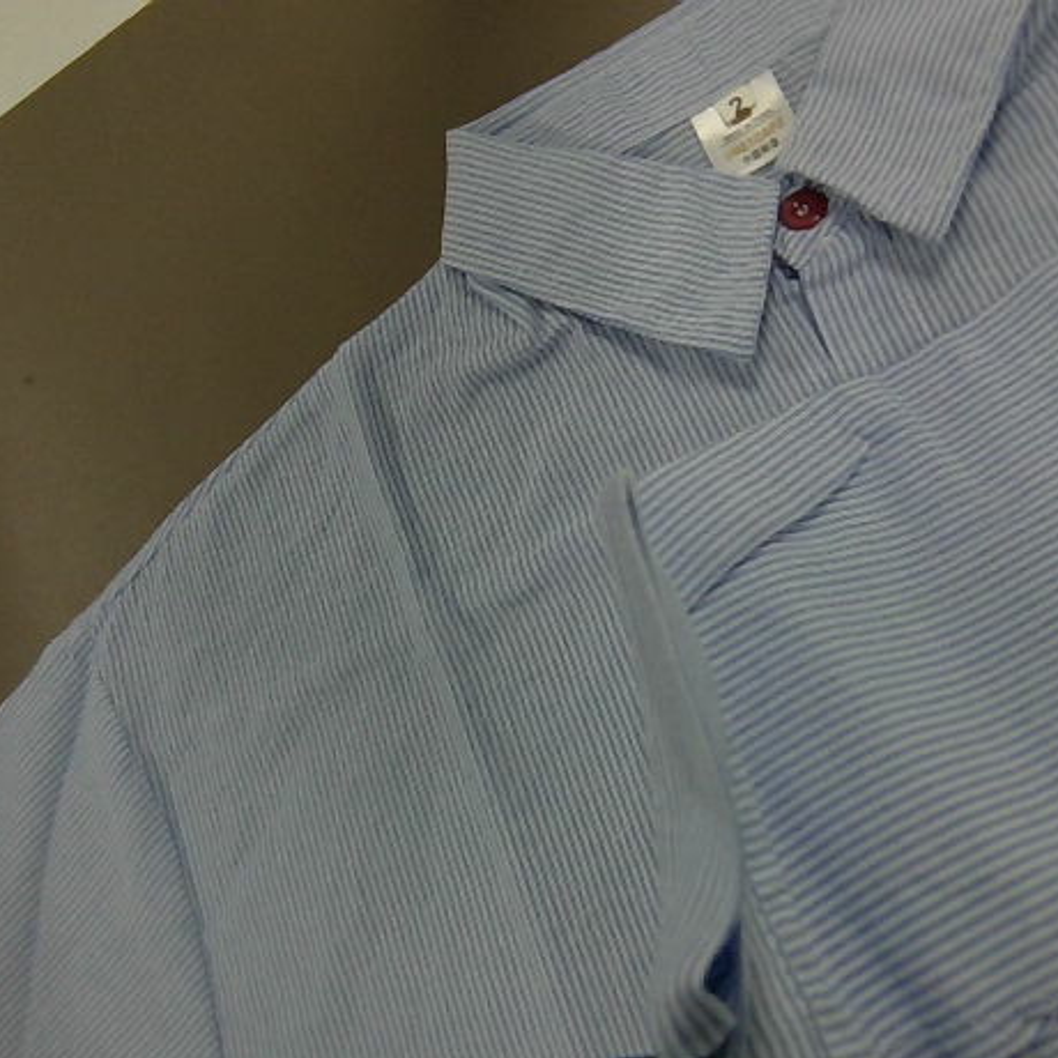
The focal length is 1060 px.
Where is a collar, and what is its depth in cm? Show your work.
Position in the image: (633, 242)
Edges: (449, 178), (967, 178)
Span in pixels = 967 - 449 = 518 px
Physical span ≈ 15.6 cm
Distance = focal length * physical span / span in pixels = 1060 * 15.6 / 518 = 31.9 cm
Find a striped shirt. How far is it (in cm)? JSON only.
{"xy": [307, 826], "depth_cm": 32.1}
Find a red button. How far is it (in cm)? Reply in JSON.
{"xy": [803, 208], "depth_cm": 29.3}
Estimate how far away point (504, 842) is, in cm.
29.3
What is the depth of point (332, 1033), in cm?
30.6
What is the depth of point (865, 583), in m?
0.259
